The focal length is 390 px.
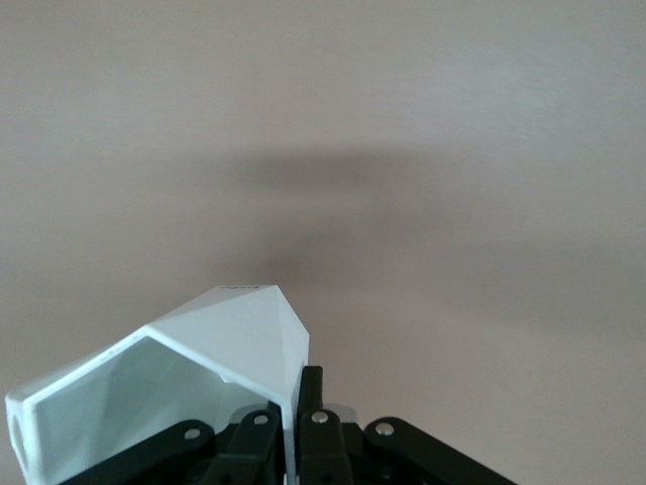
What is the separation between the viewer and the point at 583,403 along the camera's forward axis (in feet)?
1.080

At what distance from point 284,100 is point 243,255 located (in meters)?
0.145

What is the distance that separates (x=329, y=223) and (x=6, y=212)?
370 mm

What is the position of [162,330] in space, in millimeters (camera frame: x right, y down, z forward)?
(-62, 33, 146)

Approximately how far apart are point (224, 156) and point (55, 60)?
19.0cm

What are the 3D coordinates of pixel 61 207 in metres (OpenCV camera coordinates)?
(-0.280, -0.039, 0.409)

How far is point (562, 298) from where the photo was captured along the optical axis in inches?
12.23

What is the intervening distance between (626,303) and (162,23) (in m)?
0.441

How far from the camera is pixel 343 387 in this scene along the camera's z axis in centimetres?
38.4

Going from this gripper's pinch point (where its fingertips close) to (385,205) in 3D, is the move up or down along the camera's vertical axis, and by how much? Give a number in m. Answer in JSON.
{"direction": "up", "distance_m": 0.092}

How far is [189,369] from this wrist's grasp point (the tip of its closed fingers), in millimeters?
59

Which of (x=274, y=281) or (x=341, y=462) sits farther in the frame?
(x=274, y=281)

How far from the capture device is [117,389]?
0.168 meters

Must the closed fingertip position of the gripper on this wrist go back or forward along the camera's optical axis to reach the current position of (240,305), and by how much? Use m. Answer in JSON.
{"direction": "forward", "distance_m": 0.025}

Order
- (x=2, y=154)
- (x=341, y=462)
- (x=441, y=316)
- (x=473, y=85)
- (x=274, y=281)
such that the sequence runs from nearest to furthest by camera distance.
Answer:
(x=341, y=462) < (x=473, y=85) < (x=441, y=316) < (x=274, y=281) < (x=2, y=154)

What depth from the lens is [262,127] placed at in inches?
13.12

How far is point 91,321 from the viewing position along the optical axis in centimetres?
44.4

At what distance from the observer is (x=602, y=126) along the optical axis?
0.272 meters

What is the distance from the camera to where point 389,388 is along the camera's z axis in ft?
1.221

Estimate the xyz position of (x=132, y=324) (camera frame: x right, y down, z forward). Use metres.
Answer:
(-0.213, 0.089, 0.430)

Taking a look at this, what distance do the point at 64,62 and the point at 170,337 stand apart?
0.353 metres

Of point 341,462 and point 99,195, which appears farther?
point 99,195

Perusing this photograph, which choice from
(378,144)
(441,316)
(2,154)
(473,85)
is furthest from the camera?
(2,154)

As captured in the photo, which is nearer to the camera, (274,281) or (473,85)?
(473,85)

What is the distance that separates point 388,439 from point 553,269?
262 millimetres

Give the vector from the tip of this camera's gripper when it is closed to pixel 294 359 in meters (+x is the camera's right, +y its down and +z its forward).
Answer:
(-0.002, -0.013, -0.006)

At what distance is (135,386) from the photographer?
17.3cm
